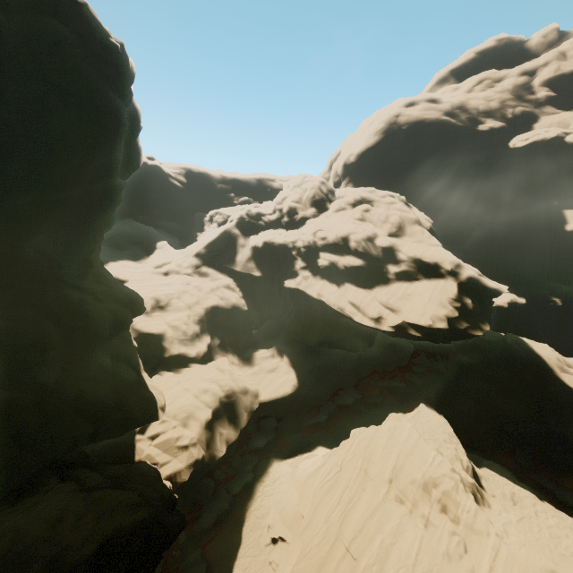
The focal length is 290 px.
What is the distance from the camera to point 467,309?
25.6m

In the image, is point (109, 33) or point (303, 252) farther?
point (303, 252)

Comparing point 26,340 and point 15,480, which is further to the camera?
point 26,340

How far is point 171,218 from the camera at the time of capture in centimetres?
5856

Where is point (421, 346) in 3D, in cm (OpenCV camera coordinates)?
(2384, 1069, 5069)

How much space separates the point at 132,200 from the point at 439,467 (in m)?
57.8

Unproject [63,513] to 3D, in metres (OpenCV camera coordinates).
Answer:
(-8.03, 8.16, 10.30)

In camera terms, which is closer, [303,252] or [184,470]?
[184,470]

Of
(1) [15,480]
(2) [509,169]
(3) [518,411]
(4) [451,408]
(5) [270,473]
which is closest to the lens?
(1) [15,480]

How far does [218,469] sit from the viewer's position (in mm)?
23188

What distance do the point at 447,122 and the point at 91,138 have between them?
7737cm

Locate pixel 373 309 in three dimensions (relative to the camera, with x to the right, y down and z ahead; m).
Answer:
(8.29, 2.17, 27.22)

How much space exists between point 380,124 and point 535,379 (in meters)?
68.5

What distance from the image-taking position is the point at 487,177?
63.5m

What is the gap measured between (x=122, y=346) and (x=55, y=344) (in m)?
4.48

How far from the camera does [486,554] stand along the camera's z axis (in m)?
13.5

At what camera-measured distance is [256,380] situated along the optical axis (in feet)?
98.5

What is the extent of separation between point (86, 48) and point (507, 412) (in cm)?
4379

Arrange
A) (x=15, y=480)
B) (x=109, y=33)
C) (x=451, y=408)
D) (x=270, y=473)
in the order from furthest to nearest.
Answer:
(x=451, y=408), (x=270, y=473), (x=109, y=33), (x=15, y=480)

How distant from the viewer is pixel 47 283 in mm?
14805

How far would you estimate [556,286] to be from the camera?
49.0m

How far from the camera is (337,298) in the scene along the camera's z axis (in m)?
30.2

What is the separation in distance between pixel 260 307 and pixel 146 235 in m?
20.9
